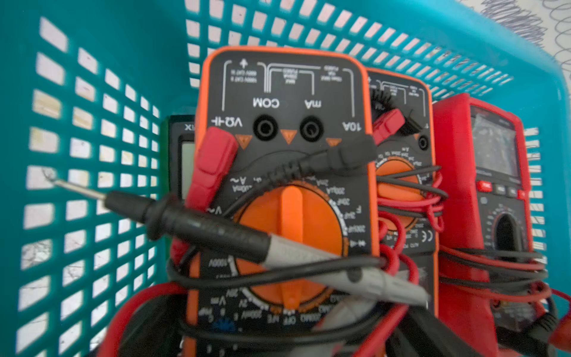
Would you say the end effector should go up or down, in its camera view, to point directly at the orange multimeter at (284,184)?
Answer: up
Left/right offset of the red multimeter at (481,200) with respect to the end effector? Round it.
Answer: right: 0.14 meters
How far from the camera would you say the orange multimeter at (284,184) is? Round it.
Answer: 0.07 meters
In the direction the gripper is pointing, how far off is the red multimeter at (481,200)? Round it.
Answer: 0.05 meters
